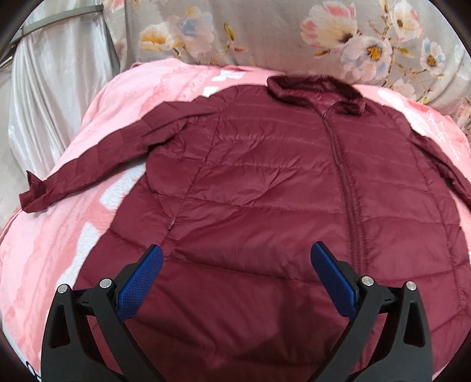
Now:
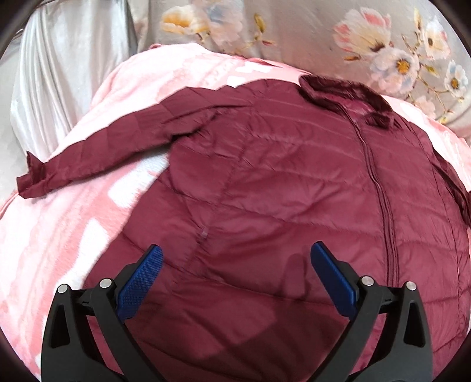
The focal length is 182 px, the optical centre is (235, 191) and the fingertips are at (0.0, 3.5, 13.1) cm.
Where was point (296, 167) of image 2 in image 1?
[255, 160]
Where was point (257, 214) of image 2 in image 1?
[216, 203]
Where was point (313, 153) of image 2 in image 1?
[272, 146]
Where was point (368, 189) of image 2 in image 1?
[329, 172]
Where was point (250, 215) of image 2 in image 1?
[210, 204]
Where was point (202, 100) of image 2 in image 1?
[176, 112]
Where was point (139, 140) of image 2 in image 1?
[123, 153]
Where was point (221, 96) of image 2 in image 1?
[194, 107]
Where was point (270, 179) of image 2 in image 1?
[230, 172]
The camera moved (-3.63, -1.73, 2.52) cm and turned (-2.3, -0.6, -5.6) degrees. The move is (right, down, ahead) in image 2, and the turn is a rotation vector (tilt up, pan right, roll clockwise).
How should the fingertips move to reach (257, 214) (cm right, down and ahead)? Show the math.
Same point in image 1: (216, 203)
Lens distortion: small
Corrected for the turn = (216, 203) rotated by (2.3, 0.6, 5.6) degrees = (217, 194)
Disparity in x = 217 - 257 = -40 px
Pixels from centre = 217 - 235 = -18 px
Depth = (focal length * move right - pixels from centre * move ahead) / disparity = (182 * (-3.63) - (-18) * 2.52) / (-40) = (-660.66 - (-45.36)) / (-40) = -615.3 / (-40) = 15.4 cm
Right of the camera = (x - centre x) * depth / focal length = (257 - 235) * 15.4 / 182 = 1.9 cm
Down from the camera = (y - centre y) * depth / focal length = (214 - 191) * 15.4 / 182 = 1.9 cm
From the fingertips = (right, down, depth) - fingertips = (1.9, 1.9, 15.4) - (0.0, 3.5, 13.1) = (1.9, -1.6, 2.3) cm
Between the fingers? no
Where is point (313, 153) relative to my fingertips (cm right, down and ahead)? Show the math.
Same point in image 1: (272, 146)
Lens distortion: too large to triangulate
Depth: about 20.2 cm
Right of the camera: about 9.3 cm
Down from the camera: about -4.6 cm
From the fingertips = (right, down, depth) - fingertips = (9.3, -4.6, 20.2) - (0.0, 3.5, 13.1) = (9.3, -8.1, 7.1) cm
Between the fingers? no
